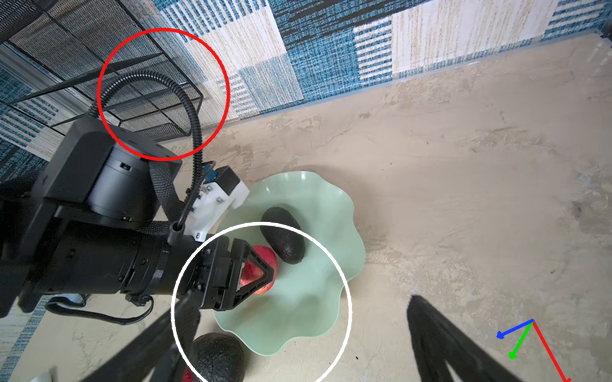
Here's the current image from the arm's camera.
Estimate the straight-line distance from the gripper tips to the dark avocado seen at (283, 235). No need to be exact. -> 9 in
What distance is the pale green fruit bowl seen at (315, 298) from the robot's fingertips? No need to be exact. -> 9 in
